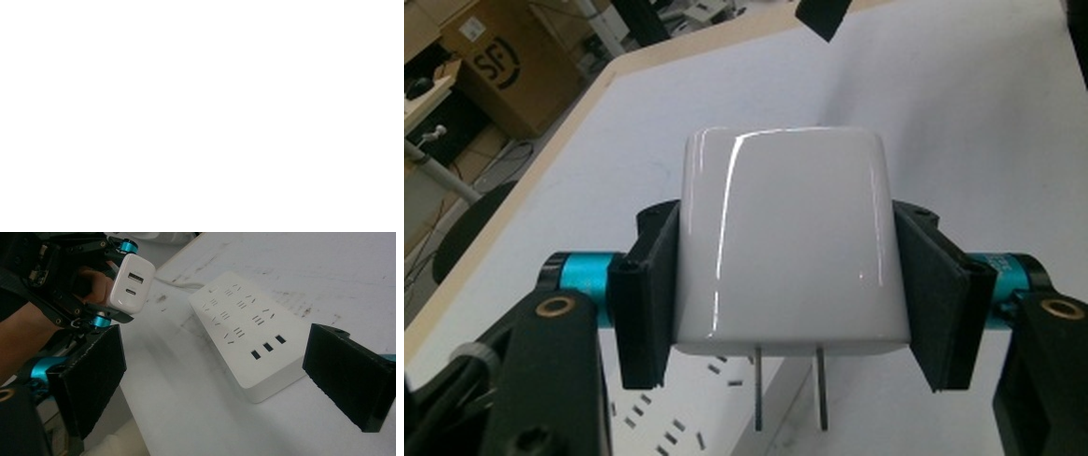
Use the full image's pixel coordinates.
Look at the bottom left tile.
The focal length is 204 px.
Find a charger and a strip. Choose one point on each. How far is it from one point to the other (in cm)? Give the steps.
Charger: pixel (131, 283), depth ≈ 16.8 cm
Strip: pixel (248, 330), depth ≈ 22.6 cm
Offset across the image ≈ 11.6 cm
Depth offset = 22.6 - 16.8 = 5.8 cm
Straight-line distance = √(offset across the image² + depth offset²) = √(11.6² + 5.8²) = 13.0 cm
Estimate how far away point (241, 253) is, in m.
0.423
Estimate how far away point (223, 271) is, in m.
0.410
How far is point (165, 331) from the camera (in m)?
0.366
